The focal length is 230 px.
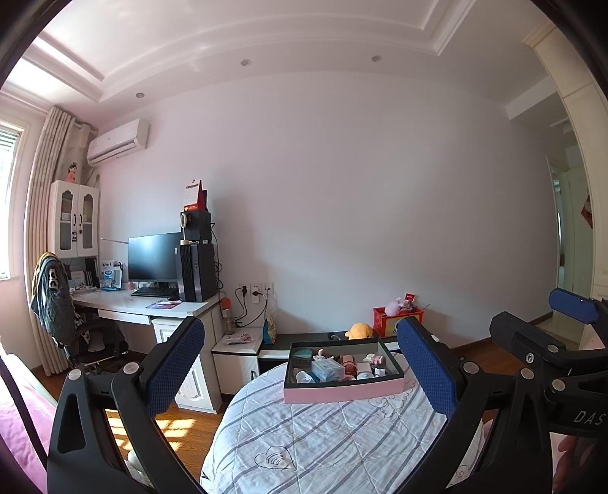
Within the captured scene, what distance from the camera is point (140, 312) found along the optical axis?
3.741ft

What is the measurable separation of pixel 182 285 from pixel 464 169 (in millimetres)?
2427

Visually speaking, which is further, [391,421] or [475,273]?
[475,273]

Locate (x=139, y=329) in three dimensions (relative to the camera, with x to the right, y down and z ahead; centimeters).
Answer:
(-149.8, 74.4, 173.5)

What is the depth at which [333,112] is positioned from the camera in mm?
1663

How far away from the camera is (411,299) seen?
1.606 meters

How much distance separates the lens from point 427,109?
1.636 m

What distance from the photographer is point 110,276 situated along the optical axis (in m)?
1.670

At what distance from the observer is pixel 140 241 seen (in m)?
1.541

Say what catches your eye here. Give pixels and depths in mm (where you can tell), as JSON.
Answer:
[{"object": "pink-sided box", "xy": [344, 391], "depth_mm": 449}, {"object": "striped quilt", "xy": [323, 440], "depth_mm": 323}, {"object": "chair", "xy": [57, 304]}, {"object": "clear blue case", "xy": [326, 369]}]

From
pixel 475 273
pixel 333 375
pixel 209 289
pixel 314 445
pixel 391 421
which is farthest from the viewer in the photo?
pixel 475 273

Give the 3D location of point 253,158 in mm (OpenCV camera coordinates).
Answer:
(-350, -706, 1679)

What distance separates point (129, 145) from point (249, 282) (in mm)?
1710

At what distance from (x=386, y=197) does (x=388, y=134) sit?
0.551 meters

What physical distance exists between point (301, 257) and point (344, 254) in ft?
1.002

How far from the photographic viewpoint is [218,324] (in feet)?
4.849

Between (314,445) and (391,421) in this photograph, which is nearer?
(314,445)

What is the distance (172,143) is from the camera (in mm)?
1703
